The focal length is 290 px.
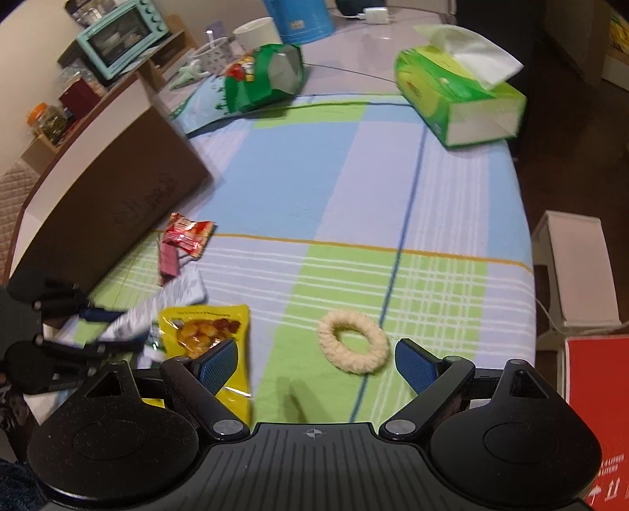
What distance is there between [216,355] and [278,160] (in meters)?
0.255

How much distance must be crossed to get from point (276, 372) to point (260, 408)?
0.031 meters

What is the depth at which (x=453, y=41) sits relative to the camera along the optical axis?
0.210 m

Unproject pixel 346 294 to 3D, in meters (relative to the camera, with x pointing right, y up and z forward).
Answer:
(0.026, -0.017, 0.224)

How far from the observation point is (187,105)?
39.3 cm

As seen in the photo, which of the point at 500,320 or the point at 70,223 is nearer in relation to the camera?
the point at 500,320

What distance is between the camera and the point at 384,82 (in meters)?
0.337

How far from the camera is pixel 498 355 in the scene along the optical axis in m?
0.172

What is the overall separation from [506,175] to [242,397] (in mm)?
306

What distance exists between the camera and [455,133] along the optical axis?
0.236m

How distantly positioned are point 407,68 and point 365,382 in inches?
12.49

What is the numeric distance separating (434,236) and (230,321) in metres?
0.180

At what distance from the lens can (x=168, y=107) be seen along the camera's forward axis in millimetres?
520

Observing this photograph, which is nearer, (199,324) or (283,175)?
(199,324)

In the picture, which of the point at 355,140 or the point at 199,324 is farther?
the point at 355,140

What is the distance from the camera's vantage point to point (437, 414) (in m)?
0.061

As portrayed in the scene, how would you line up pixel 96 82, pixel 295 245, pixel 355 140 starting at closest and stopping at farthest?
pixel 295 245, pixel 355 140, pixel 96 82

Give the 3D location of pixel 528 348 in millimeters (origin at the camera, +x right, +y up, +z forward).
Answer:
(159, -56, 169)

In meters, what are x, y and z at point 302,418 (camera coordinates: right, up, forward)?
(-0.008, -0.105, 0.192)

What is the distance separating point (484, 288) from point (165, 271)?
28.6 centimetres

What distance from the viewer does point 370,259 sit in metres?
0.231

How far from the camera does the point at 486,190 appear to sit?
0.746ft

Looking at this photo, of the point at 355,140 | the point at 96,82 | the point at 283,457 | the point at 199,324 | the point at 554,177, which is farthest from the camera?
the point at 554,177
